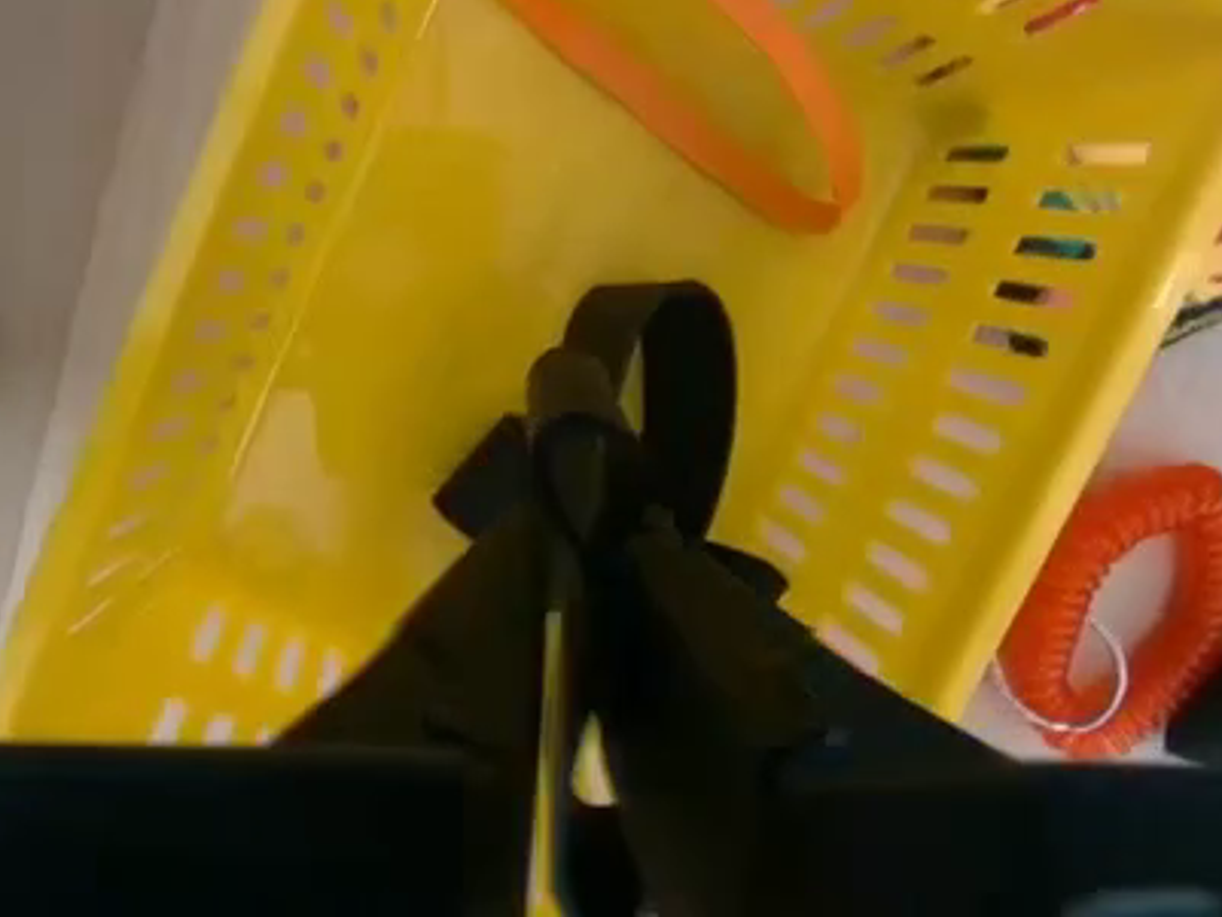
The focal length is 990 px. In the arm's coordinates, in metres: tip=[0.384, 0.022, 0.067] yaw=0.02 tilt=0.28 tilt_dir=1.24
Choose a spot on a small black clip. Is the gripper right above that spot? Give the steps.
Small black clip: at (647, 385)
Going straight down, the gripper lands at: (512, 479)
Error right in the image ≈ 0.020 m
Error up in the image ≈ 0.015 m
Image right, in the arm's axes = (cos(yaw), sin(yaw)) = (cos(0.02), sin(0.02)) = (1.000, 0.020)
Image up, in the arm's axes = (-sin(yaw), cos(yaw)) = (-0.020, 1.000)
Move = error right × image right + error up × image up = 0.020 × (1.000, 0.020) + 0.015 × (-0.020, 1.000) = (0.020, 0.015) m
Target = tip + move = (0.384, 0.022) + (0.020, 0.015) = (0.404, 0.037) m
Length of the move = √(0.020² + 0.015²) = 0.025 m
Lined up (within 0.02 m)? 0.025 ≥ 0.02, so no
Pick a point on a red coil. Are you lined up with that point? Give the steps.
Red coil: at (1119, 595)
Going straight down, the gripper lands at: (512, 479)
Error right in the image ≈ 0.114 m
Error up in the image ≈ -0.027 m
Image right, in the arm's axes = (cos(yaw), sin(yaw)) = (cos(0.02), sin(0.02)) = (1.000, 0.020)
Image up, in the arm's axes = (-sin(yaw), cos(yaw)) = (-0.020, 1.000)
Move = error right × image right + error up × image up = 0.114 × (1.000, 0.020) + (-0.027) × (-0.020, 1.000) = (0.115, -0.025) m
Target = tip + move = (0.384, 0.022) + (0.115, -0.025) = (0.499, -0.003) m
Length of the move = √(0.115² + (-0.025)²) = 0.118 m
Lined up (within 0.02 m)? 0.118 ≥ 0.02, so no
